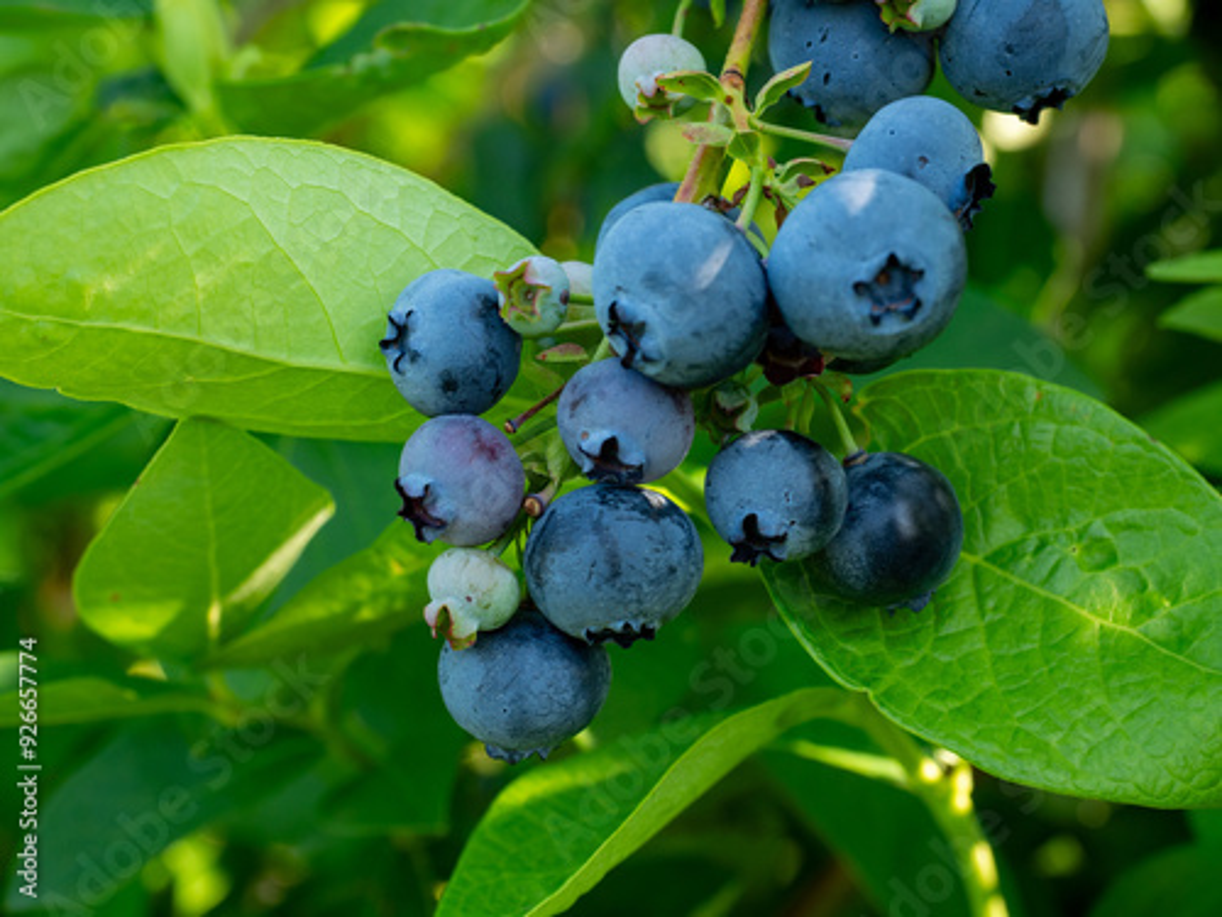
What's the green leaf at (196, 541)'s width? 0.7 in
How long would a straight line from the dark blue berry at (524, 688) to the green leaf at (196, 541) be? 2.0 in
Determine whether the ripe blueberry at (868, 267) is narrower than 1 in. (yes/no) Yes
open gripper how much for the dark blue berry at (524, 688)? 0.5 in
